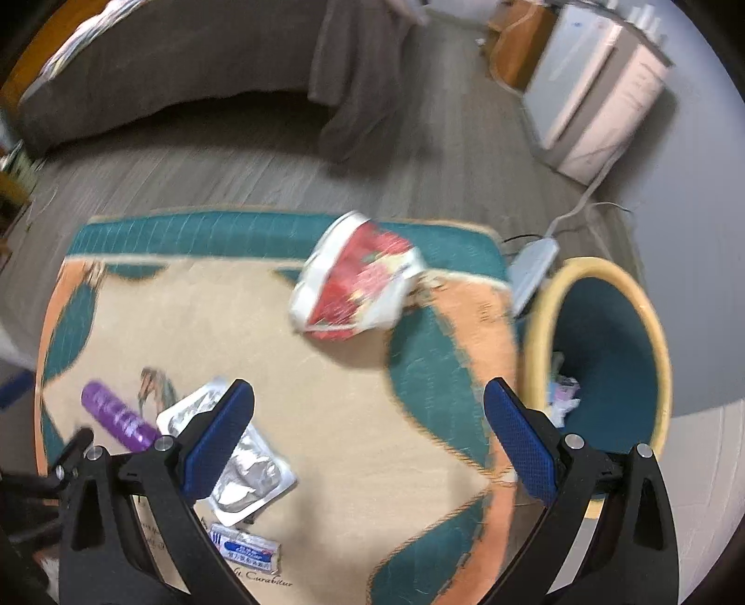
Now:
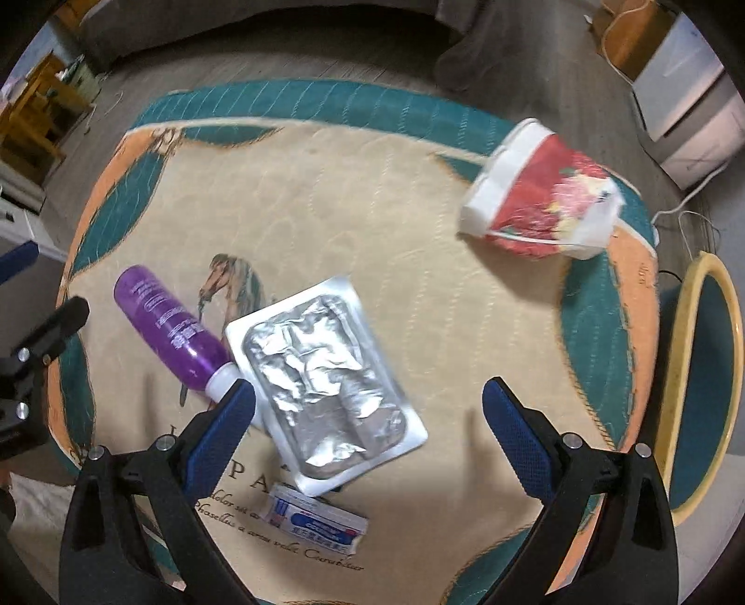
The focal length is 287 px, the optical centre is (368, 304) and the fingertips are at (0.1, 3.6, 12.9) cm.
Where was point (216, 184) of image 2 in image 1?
[134, 312]
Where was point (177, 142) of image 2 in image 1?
[103, 276]
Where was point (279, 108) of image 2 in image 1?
[167, 245]
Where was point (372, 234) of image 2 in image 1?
[237, 341]
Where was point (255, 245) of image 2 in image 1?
[167, 359]
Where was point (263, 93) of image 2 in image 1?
[155, 231]
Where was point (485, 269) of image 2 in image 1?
[318, 352]
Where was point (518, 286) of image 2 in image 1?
[347, 358]
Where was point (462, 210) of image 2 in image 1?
[289, 314]
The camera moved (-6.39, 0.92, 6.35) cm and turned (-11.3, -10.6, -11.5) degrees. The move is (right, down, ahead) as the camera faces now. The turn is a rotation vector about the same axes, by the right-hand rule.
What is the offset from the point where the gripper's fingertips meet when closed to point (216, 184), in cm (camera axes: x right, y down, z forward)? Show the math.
Same point in image 1: (134, 312)
Lens distortion: too large to triangulate
Depth ~ 16.1 cm
Right of the camera ~ -10.3 cm
Down from the camera ~ -8.1 cm
Offset = (right, down, depth) - fingertips = (-10.3, -8.1, 16.1) - (0.1, 3.6, 12.9) = (-10.4, -11.7, 3.2) cm
If I closed now, would that point be between the fingertips? no
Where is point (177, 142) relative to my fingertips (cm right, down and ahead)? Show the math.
Same point in image 1: (103, 276)
Lens distortion: too large to triangulate
Depth ~ 16.5 cm
Right of the camera ~ -15.4 cm
Down from the camera ~ -13.1 cm
Offset = (right, down, depth) - fingertips = (-15.4, -13.1, 16.5) - (0.1, 3.6, 12.9) = (-15.5, -16.7, 3.6) cm
If I closed now, would that point be between the fingertips? no
